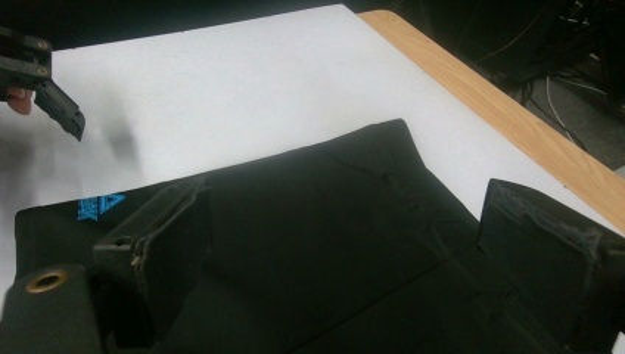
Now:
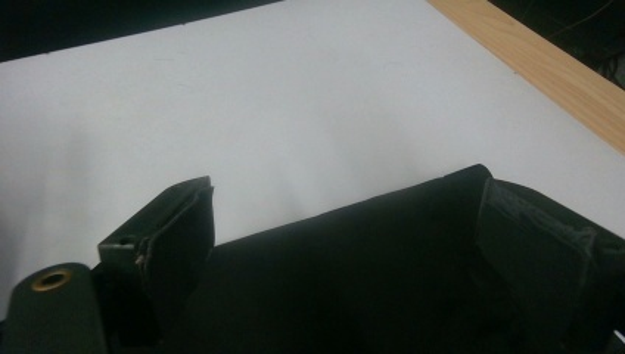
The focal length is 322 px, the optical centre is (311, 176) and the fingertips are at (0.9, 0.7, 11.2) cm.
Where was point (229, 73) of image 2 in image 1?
[221, 66]
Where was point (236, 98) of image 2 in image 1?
[227, 83]
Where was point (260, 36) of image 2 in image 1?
[243, 42]
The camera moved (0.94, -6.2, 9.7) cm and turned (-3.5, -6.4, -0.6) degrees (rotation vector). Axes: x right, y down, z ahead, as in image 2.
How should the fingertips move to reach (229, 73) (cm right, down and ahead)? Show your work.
Same point in image 1: (221, 66)
Lens distortion: small
With the camera's turn undone = (221, 66) rotated by (3.5, 6.4, 0.6) degrees = (258, 46)
Parallax in x = 258 - 229 = 29 px
Pixels from centre = 258 - 311 = -53 px
Depth = (focal length · move right - pixels from centre · move ahead) / parallax = (322 · 0.94 - (-53) · 9.7) / 29 = (302.68 - (-514.1)) / 29 = 816.78 / 29 = 28.2 cm
Right of the camera = (x - centre x) · depth / focal length = (229 - 311) · 28.2 / 322 = -7.2 cm
Down from the camera = (y - centre y) · depth / focal length = (73 - 176) · 28.2 / 322 = -9.0 cm
Offset = (right, down, depth) - fingertips = (-7.2, -9.0, 28.2) - (0.9, 0.7, 11.2) = (-8.1, -9.7, 17.0) cm
Between the fingers? no
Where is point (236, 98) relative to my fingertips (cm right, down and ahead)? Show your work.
Same point in image 1: (227, 83)
Lens distortion: small
With the camera's turn undone = (227, 83) rotated by (3.5, 6.4, 0.6) degrees = (264, 63)
Parallax in y = 63 - 98 = -35 px
Pixels from centre = 63 - 176 = -113 px
Depth = (focal length · move down - pixels from centre · move ahead) / parallax = (322 · (-6.2) - (-113) · 9.7) / (-35) = (-1996.4 - (-1096.1)) / (-35) = -900.3 / (-35) = 25.7 cm
Right of the camera = (x - centre x) · depth / focal length = (236 - 311) · 25.7 / 322 = -6.0 cm
Down from the camera = (y - centre y) · depth / focal length = (98 - 176) · 25.7 / 322 = -6.2 cm
Offset = (right, down, depth) - fingertips = (-6.0, -6.2, 25.7) - (0.9, 0.7, 11.2) = (-6.9, -6.9, 14.5) cm
Between the fingers? no
